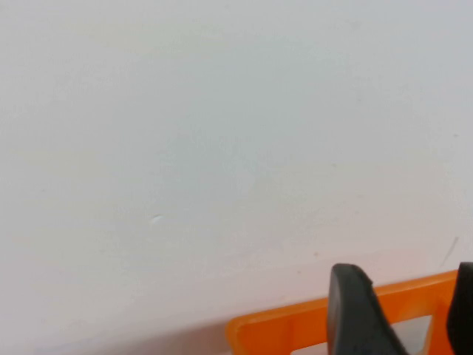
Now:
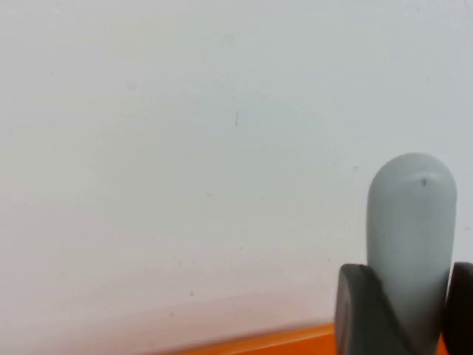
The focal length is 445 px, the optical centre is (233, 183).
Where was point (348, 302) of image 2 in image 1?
on the gripper
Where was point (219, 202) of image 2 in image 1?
[340, 172]
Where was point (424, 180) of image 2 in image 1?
out of view
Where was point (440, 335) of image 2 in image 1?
on the gripper
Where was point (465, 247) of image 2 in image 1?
out of view
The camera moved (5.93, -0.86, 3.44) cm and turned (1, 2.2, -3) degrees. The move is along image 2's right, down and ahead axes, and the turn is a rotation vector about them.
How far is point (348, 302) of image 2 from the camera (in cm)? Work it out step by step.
In image 1: it moves with the camera, so can't triangulate
Depth ≈ 9.2 cm
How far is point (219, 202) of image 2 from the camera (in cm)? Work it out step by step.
In image 1: (340, 172)
Lens distortion: small
Corrected for the turn = (340, 172) rotated by (-1, -2.2, 3) degrees = (322, 185)
Parallax in x = 322 - 219 = 103 px
Pixels from centre = 322 - 233 = 89 px
Depth = (focal length * move right - pixels from centre * move ahead) / parallax = (445 * 5.93 - 89 * 3.44) / 103 = (2638.85 - 306.16) / 103 = 2332.69 / 103 = 22.6 cm
